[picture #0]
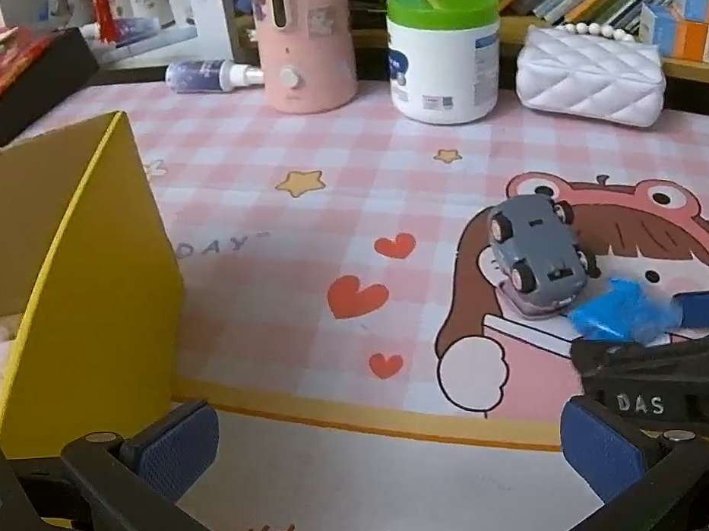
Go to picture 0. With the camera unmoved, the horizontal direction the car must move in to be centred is left.
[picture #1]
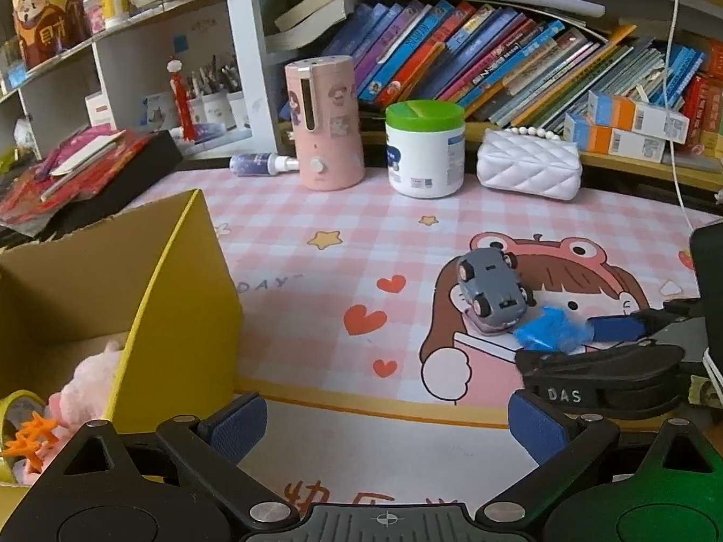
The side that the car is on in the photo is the right.
